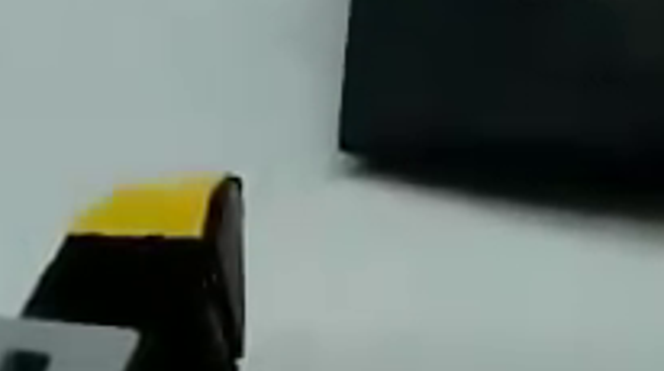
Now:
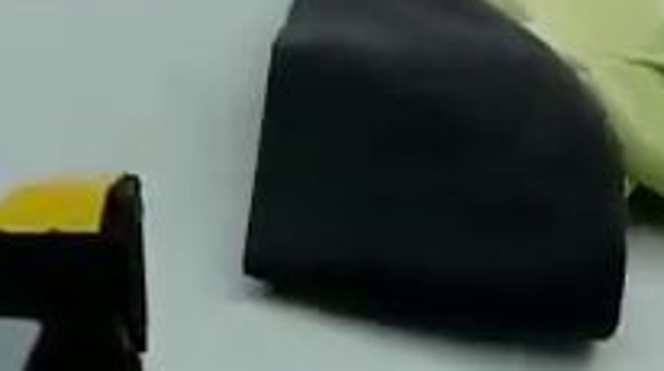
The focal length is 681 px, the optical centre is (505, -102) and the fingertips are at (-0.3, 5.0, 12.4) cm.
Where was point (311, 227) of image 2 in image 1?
[405, 101]
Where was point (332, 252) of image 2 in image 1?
[427, 126]
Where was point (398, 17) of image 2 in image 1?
out of view
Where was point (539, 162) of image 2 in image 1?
[634, 28]
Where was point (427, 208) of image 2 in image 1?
[524, 72]
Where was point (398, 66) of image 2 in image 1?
out of view
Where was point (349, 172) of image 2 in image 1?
[443, 41]
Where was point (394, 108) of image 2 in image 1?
out of view
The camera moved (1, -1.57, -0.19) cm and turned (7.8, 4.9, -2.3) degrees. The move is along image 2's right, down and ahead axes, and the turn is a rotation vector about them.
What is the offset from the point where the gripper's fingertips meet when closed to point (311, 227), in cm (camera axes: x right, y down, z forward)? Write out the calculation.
In image 1: (405, 101)
Lens distortion: too large to triangulate
Depth by eye ≈ 17.1 cm
Right of the camera ≈ -5.5 cm
Down from the camera ≈ 9.3 cm
From the fingertips = (right, down, depth) − fingertips = (-5.5, 9.3, 17.1) − (-0.3, 5.0, 12.4) = (-5.2, 4.3, 4.7) cm
Would the fingertips close on that exact spot? no
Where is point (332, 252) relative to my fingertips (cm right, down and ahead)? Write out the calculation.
In image 1: (427, 126)
Lens distortion: too large to triangulate
Depth by eye ≈ 16.6 cm
Right of the camera ≈ -4.8 cm
Down from the camera ≈ 9.8 cm
From the fingertips = (right, down, depth) − fingertips = (-4.8, 9.8, 16.6) − (-0.3, 5.0, 12.4) = (-4.5, 4.8, 4.2) cm
Would the fingertips close on that exact spot? no
